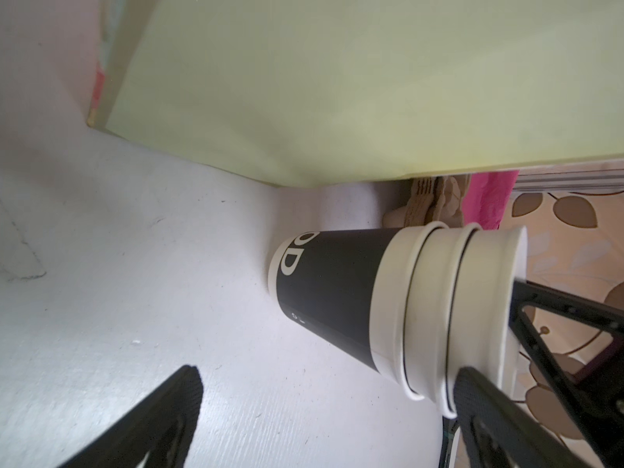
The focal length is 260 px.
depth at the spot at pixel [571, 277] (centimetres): 58.0
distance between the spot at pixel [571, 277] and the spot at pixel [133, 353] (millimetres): 836
